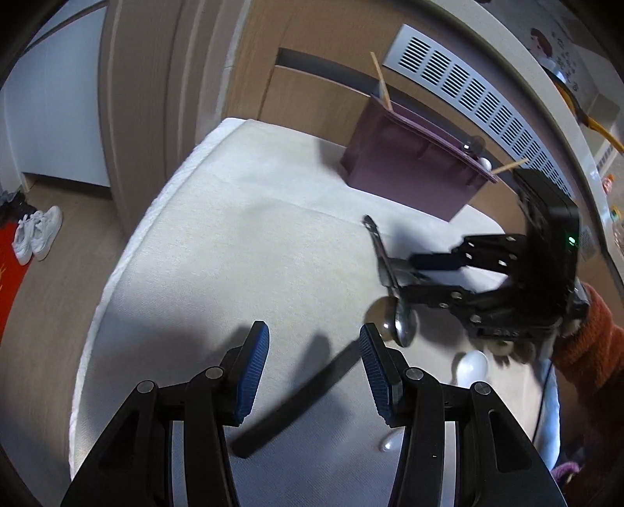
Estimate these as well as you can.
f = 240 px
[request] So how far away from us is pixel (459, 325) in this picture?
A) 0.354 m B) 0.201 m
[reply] B) 0.201 m
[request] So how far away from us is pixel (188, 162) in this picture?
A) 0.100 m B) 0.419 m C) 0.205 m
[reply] C) 0.205 m
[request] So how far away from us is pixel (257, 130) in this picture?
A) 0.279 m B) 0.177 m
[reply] A) 0.279 m
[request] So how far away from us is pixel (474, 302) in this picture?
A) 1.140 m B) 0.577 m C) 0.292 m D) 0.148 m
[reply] D) 0.148 m
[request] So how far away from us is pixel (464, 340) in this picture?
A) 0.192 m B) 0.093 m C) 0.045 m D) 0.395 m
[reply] A) 0.192 m
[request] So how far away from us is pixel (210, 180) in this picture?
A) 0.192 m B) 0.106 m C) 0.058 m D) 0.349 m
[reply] A) 0.192 m
